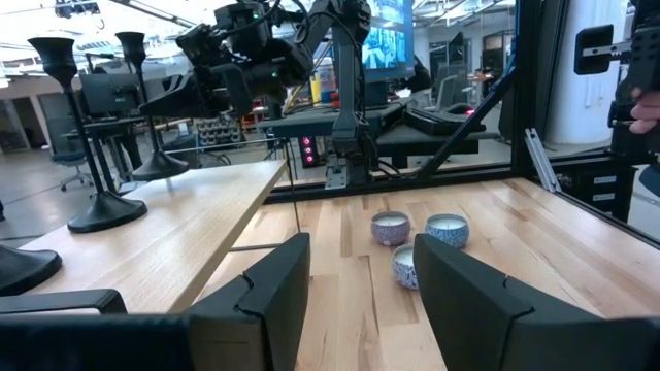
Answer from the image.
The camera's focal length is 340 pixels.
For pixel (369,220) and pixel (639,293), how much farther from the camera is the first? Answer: around 26.2 centimetres
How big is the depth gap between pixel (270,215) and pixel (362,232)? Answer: around 18.0 centimetres
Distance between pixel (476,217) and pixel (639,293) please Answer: around 24.3 centimetres
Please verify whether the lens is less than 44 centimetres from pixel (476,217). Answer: no
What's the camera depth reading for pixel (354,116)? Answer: around 68.5 centimetres
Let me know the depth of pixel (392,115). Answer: around 122.6 centimetres
